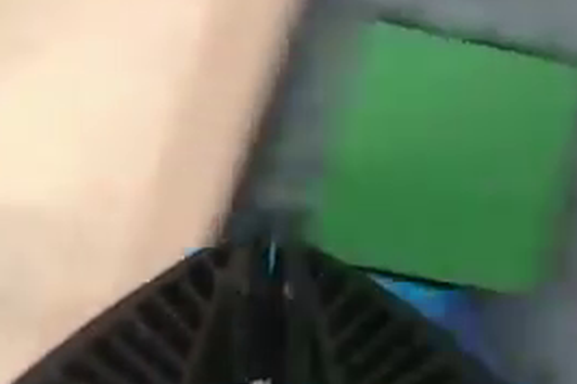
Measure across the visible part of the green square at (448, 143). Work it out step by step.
True span: about 3.6 cm
Opposite edges: (420, 280), (470, 38)
Apparent span = sqrt((470 - 420)^2 + (280 - 38)^2) = 247 px
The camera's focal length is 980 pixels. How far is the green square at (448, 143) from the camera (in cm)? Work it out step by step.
Distance = focal length * true span / apparent span = 980 * 3.6 / 247 = 14.3 cm
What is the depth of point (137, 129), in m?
0.142
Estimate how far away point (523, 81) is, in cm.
14.4
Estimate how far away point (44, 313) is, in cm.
14.6
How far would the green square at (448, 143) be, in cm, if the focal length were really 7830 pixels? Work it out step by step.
Distance = focal length * true span / apparent span = 7830 * 3.6 / 247 = 114.1 cm
